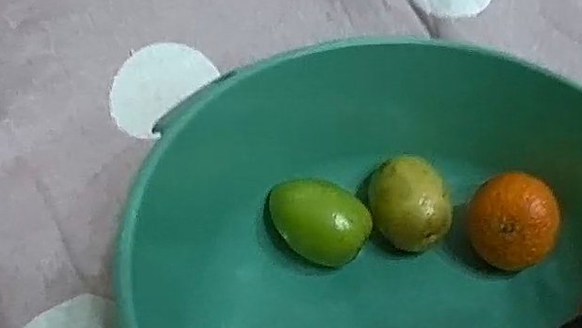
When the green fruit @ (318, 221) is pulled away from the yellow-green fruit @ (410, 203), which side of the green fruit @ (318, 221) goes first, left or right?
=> left
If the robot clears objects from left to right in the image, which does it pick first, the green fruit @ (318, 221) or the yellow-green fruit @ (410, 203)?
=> the green fruit
